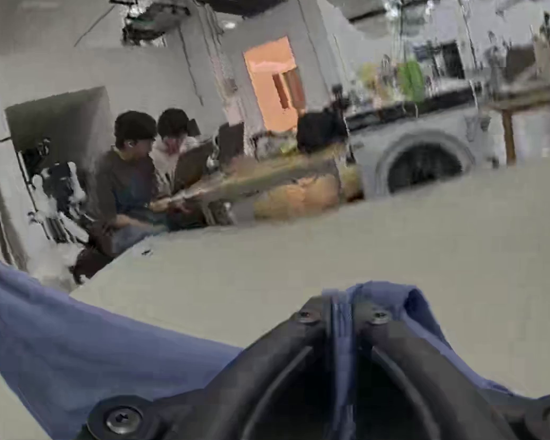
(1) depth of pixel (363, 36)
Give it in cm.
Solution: 669.4 centimetres
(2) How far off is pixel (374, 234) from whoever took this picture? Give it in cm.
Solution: 78.6 centimetres
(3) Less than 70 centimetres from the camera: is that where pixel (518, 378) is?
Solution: Yes
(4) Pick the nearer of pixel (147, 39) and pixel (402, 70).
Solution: Pixel (402, 70)
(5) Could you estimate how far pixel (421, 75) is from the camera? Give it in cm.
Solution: 101.5 centimetres
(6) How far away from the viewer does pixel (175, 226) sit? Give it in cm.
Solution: 166.3 centimetres
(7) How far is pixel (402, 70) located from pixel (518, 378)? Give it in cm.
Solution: 115.5 centimetres
